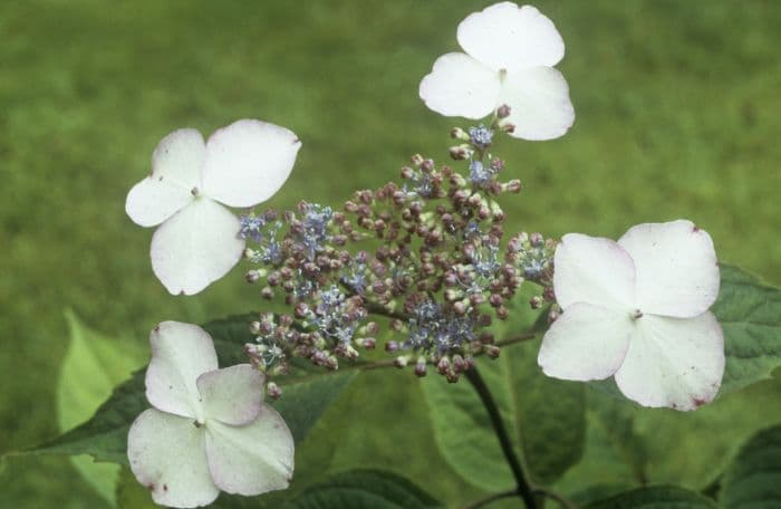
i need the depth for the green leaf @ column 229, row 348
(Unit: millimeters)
302
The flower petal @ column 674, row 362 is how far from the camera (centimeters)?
27.0
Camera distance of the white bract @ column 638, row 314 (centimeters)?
27.0
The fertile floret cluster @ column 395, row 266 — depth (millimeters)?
289
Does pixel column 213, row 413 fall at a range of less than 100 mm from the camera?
no
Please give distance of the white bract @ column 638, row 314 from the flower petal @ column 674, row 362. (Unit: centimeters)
1.0
